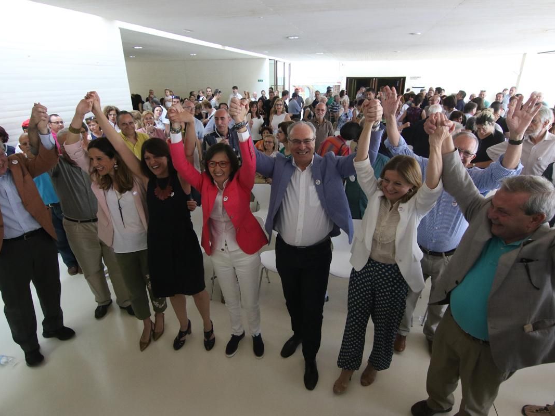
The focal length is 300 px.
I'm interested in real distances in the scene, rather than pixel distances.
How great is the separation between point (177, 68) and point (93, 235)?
15.8 m

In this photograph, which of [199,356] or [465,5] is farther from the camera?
[465,5]

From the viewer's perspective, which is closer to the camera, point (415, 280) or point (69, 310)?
point (415, 280)

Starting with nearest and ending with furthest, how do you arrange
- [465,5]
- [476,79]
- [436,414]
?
[436,414], [465,5], [476,79]

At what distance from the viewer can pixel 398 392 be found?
2.07 meters

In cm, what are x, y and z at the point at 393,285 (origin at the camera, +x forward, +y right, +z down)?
(177, 68, 46)

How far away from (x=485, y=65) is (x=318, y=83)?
11122mm

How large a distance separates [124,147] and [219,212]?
2.57 feet

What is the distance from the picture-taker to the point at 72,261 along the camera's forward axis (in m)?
3.50

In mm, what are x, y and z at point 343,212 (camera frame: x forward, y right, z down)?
(1884, 413, 27)

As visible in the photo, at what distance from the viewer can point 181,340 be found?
8.21 ft

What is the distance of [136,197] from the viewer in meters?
2.14

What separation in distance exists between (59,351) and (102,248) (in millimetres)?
880

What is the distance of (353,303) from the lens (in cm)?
190

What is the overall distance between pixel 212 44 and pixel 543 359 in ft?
36.7

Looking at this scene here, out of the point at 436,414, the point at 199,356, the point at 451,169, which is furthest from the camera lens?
the point at 199,356

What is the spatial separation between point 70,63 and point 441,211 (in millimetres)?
5577

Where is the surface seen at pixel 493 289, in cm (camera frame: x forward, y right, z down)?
(132, 95, 36)

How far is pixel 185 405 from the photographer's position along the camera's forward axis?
6.68 ft

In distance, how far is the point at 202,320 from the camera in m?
2.74

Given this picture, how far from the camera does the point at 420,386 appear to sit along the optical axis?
211 cm

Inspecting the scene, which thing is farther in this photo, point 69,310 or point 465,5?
point 465,5

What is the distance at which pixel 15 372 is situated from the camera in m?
2.32
